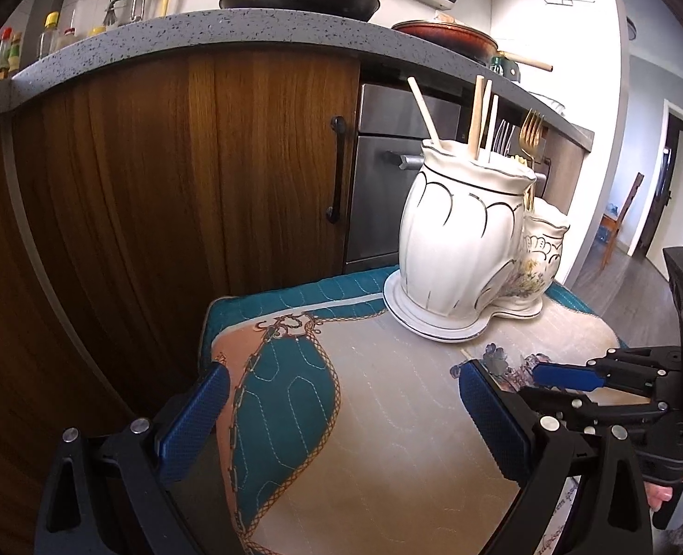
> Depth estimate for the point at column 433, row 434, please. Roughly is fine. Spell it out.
One hundred sixty millimetres.
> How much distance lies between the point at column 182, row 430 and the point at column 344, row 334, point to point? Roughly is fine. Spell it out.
One hundred sixty-eight millimetres.
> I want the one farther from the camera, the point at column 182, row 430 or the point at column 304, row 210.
The point at column 304, row 210.
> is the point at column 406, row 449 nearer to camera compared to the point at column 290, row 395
Yes.
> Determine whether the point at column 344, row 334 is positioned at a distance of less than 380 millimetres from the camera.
Yes.
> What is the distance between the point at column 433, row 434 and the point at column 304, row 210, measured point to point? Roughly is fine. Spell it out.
Three hundred twenty-one millimetres.
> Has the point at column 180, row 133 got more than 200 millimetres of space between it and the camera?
Yes.
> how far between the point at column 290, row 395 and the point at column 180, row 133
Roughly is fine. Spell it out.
Two hundred ninety-three millimetres.
